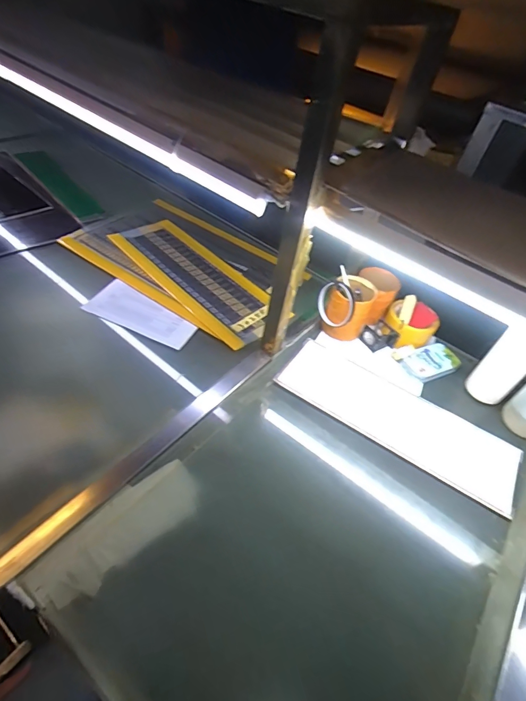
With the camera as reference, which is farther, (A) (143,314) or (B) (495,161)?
(B) (495,161)

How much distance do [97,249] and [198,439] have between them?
51.9cm

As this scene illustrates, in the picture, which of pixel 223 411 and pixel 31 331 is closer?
pixel 223 411

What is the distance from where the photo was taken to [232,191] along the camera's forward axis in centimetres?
55.8

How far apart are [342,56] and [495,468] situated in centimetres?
60.4

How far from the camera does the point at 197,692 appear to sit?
1.359 ft

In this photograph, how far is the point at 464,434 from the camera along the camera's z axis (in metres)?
0.655

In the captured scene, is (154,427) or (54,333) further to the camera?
(54,333)

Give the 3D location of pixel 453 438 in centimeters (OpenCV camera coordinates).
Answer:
(31.5, 14.6, 64.6)

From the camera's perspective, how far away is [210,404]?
626 mm

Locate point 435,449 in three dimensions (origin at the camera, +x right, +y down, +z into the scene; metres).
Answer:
(0.276, 0.158, 0.624)

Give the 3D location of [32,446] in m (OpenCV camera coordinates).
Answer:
(-0.339, 0.141, 0.573)

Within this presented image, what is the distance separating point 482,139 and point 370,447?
3.846 feet

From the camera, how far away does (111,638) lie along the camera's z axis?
42.0cm

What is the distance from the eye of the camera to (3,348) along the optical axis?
0.698 meters

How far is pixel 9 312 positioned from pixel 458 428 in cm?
83.5

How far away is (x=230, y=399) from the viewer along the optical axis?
0.637 metres

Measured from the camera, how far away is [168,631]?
1.455ft

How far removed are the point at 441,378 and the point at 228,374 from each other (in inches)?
16.70

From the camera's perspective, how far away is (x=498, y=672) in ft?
1.443

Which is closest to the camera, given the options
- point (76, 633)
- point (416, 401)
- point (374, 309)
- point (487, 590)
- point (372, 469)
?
point (76, 633)

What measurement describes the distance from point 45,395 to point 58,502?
0.761ft

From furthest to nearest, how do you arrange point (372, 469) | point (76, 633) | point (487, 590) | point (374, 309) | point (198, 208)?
1. point (198, 208)
2. point (374, 309)
3. point (372, 469)
4. point (487, 590)
5. point (76, 633)
